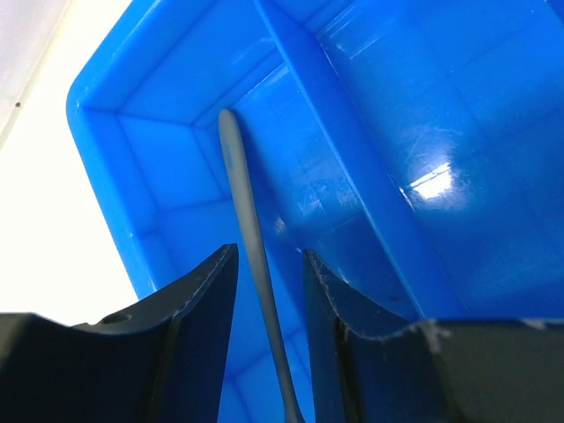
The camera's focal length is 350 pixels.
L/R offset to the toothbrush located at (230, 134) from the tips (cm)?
left by 2.3 centimeters
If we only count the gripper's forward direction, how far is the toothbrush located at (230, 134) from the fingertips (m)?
0.070 meters
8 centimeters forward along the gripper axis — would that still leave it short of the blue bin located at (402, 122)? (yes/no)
no
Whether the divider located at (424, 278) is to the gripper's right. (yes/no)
yes
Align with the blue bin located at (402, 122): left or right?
right
